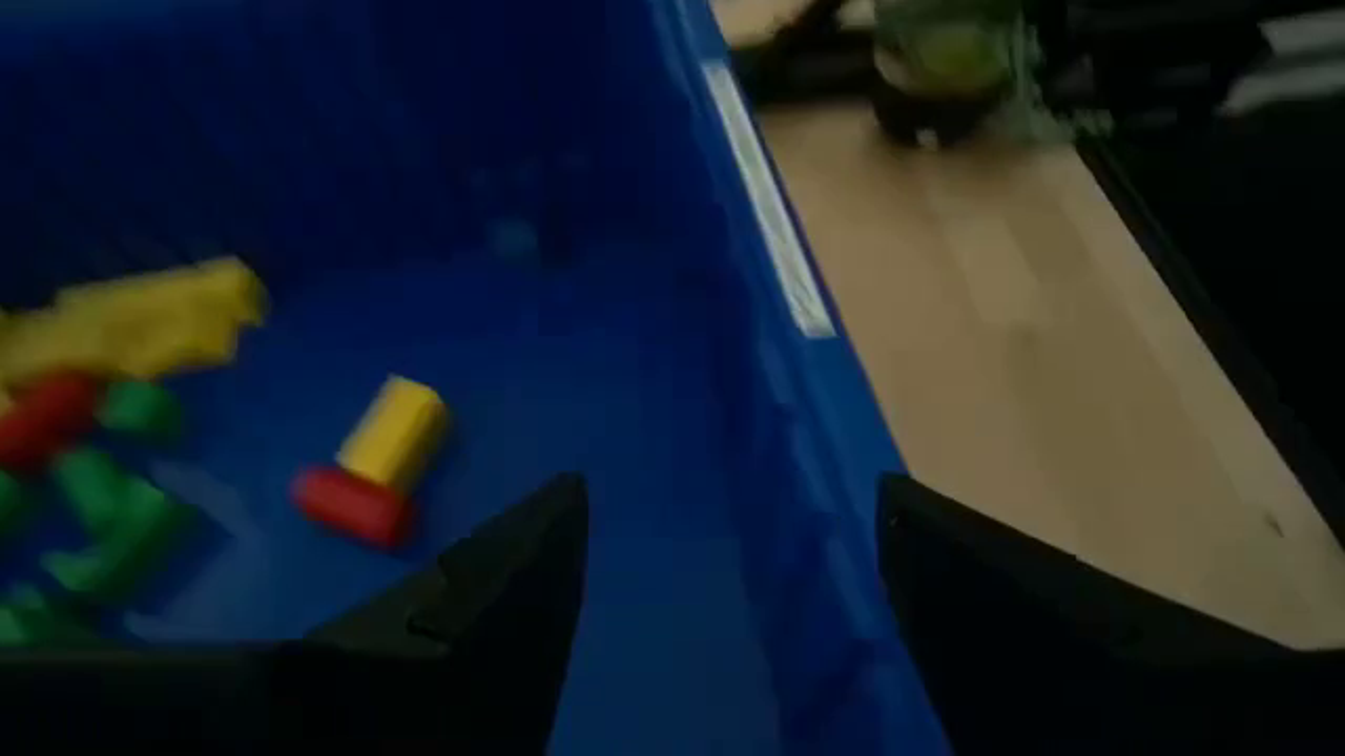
Q: Is the horizontal gap from the yellow brick at [389, 444] to the left edge bigger than half the image width?
A: no
Q: If someone looks at a mirrored copy of this photo, which side, right or left, should they search for the yellow brick at [389, 444]?
A: right
